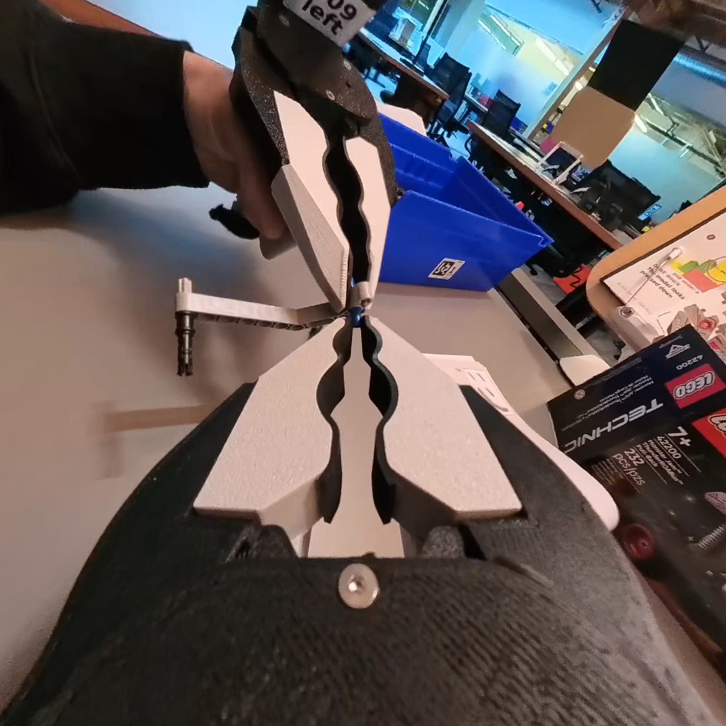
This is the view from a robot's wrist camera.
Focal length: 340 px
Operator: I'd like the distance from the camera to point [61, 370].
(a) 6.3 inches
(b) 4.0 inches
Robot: a
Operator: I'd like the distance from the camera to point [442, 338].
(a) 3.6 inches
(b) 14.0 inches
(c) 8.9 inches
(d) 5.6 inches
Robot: b
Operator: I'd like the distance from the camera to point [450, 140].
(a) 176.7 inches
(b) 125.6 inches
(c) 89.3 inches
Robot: a
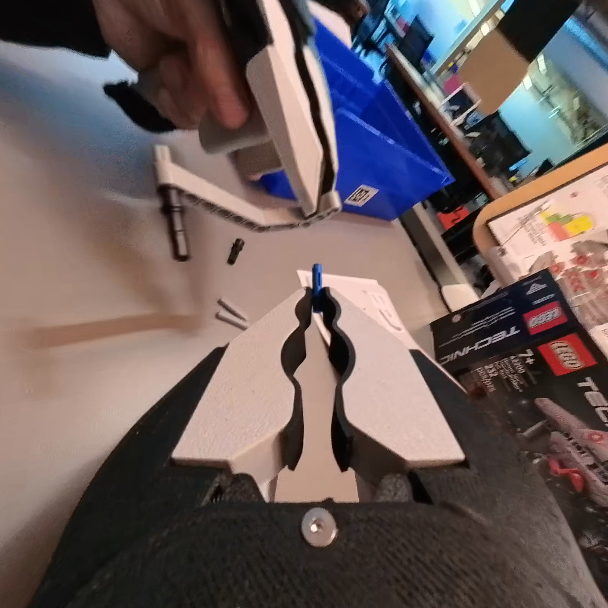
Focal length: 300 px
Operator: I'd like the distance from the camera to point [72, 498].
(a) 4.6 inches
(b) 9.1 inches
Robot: a
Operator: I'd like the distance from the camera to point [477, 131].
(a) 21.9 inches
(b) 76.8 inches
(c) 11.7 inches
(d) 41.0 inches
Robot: b
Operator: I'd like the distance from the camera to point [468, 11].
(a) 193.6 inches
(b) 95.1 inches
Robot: a
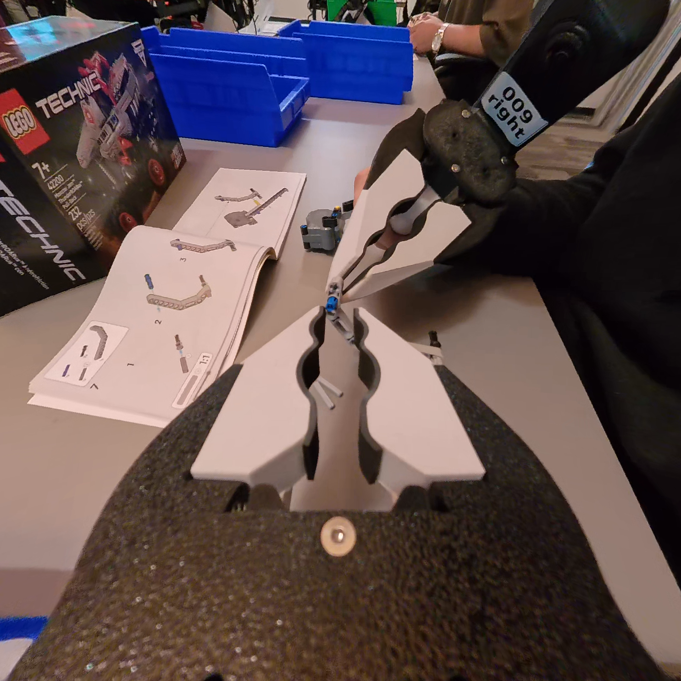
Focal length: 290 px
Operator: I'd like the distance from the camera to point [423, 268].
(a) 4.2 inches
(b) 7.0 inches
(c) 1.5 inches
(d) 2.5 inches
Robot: b
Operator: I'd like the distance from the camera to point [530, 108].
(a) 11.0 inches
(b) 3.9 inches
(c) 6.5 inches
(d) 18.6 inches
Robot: c
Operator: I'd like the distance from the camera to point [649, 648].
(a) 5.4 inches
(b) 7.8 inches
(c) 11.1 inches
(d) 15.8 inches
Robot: a
